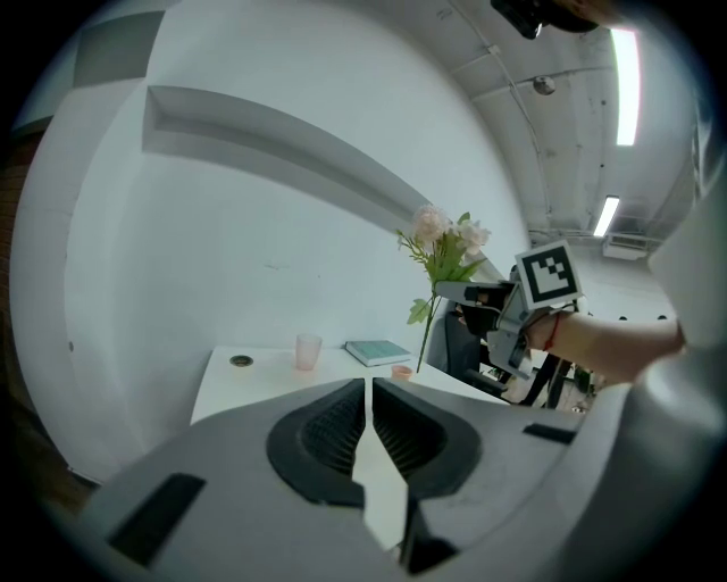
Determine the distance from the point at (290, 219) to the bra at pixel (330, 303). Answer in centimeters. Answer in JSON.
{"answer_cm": null}
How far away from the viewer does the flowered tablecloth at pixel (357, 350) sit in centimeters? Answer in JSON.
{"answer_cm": null}
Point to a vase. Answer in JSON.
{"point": [401, 372]}
